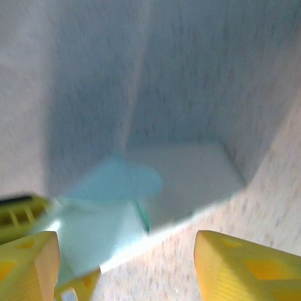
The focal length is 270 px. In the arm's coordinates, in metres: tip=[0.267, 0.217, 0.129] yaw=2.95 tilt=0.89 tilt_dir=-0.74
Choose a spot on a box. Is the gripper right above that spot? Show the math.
Box: pixel (190, 177)
Where the gripper would land: (263, 190)
Offset right in the picture ≈ -0.020 m
Offset up in the picture ≈ 0.012 m
Picture right, in the arm's axes = (cos(yaw), sin(yaw)) = (cos(2.95), sin(2.95)) = (-0.982, 0.190)
Picture up, in the arm's axes = (-sin(yaw), cos(yaw)) = (-0.190, -0.982)
Move = offset right · picture right + offset up · picture up = -0.020 · (-0.982, 0.190) + 0.012 · (-0.190, -0.982) = (0.017, -0.016) m
New position = tip + move = (0.267, 0.217) + (0.017, -0.016) = (0.284, 0.201) m
Distance to move = √(0.017² + (-0.016)²) = 0.023 m
Lined up (within 0.02 m)? 0.023 ≥ 0.02, so no
